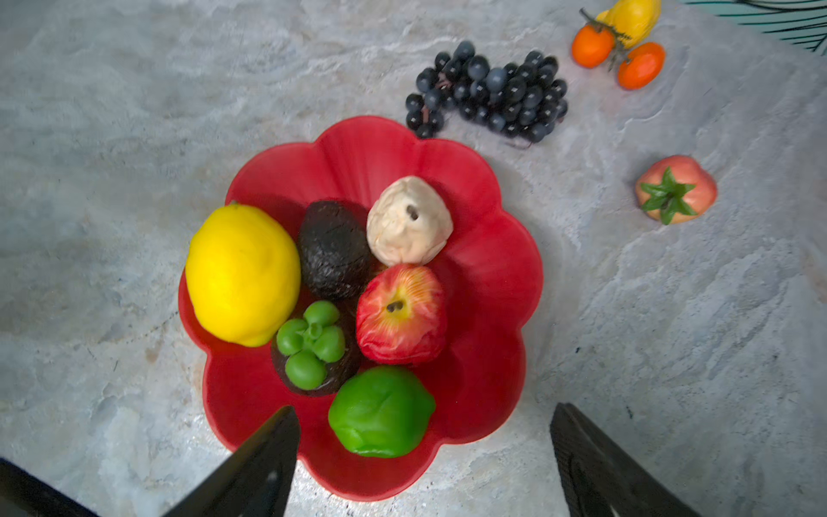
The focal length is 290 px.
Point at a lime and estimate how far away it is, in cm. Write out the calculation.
Position in the image: (380, 412)
Edges: (344, 445), (421, 382)
Span in pixels = sqrt((421 - 344)^2 + (445 - 382)^2) = 99 px
Real span: about 6.0 cm
Depth = focal length * real span / span in pixels = 290 * 6.0 / 99 = 17.6 cm
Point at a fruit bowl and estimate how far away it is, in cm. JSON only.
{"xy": [492, 268], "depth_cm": 24.4}
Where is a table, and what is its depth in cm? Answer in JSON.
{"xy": [134, 112], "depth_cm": 29.9}
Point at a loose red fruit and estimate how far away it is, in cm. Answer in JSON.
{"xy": [676, 188], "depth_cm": 25.3}
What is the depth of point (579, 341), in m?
0.258
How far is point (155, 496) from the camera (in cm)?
21.1
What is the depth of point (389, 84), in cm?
32.5
